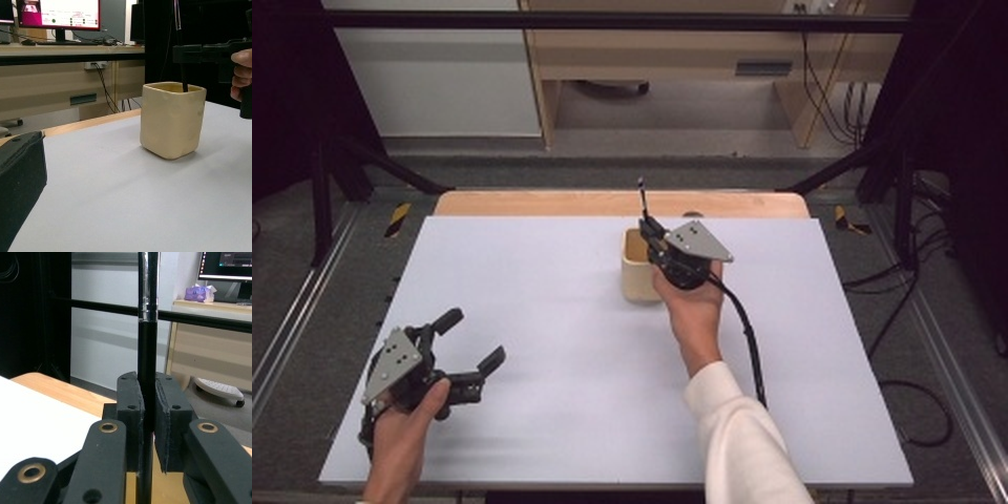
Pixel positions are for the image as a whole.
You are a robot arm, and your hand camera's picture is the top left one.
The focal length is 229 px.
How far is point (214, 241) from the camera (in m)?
0.218
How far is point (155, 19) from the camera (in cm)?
135.8
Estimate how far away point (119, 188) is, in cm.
29.3
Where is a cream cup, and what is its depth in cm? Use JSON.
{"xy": [172, 120], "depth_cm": 33.3}
